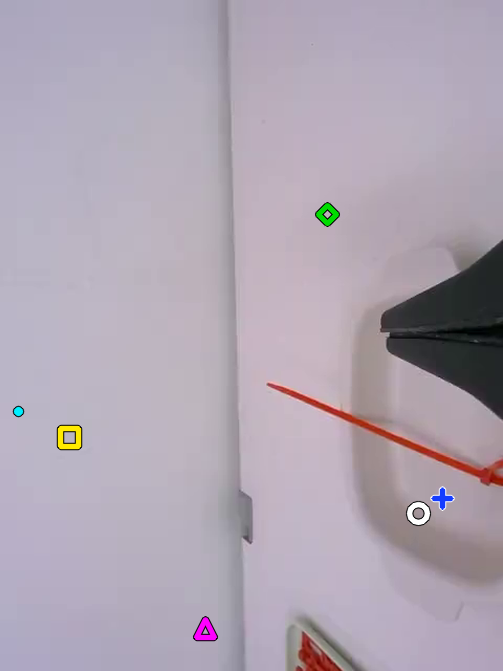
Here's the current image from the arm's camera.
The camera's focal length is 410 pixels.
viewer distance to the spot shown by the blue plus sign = 30.2 centimetres
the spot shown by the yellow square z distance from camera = 48.7 centimetres
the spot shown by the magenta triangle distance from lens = 57.0 centimetres
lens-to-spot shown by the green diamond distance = 41.1 centimetres
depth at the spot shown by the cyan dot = 46.1 centimetres
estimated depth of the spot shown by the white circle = 31.7 centimetres
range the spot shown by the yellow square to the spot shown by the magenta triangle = 33.6 centimetres
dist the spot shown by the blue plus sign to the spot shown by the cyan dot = 43.9 centimetres
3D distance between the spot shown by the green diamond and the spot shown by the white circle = 28.1 centimetres
